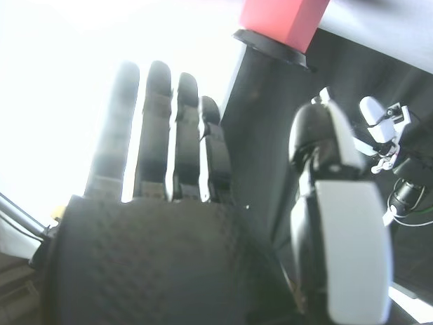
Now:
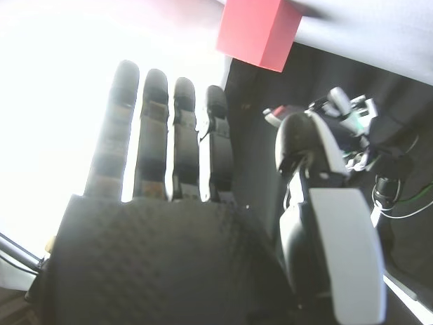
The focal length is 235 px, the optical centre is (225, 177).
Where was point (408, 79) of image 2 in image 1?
[432, 75]
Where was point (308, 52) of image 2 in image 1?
[330, 39]
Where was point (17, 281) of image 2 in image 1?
[20, 247]
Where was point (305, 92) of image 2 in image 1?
[323, 81]
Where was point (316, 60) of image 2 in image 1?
[337, 48]
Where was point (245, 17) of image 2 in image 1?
out of view
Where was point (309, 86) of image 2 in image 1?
[327, 75]
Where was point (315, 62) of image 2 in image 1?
[336, 51]
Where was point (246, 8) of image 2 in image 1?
out of view
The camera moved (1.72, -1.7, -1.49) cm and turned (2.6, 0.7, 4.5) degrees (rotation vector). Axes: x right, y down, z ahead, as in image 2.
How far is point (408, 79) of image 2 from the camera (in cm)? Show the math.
Same point in image 1: (432, 75)
Lens distortion: too large to triangulate
Depth ≈ 79.9 cm
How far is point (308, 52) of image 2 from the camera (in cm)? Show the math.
Same point in image 1: (330, 39)
Lens distortion: small
Without the rotation = (330, 39) rotated by (-2.6, -0.7, -4.5) degrees = (314, 46)
Shift in x = 314 − 308 = 6 px, too small to triangulate
Depth ≈ 90.4 cm
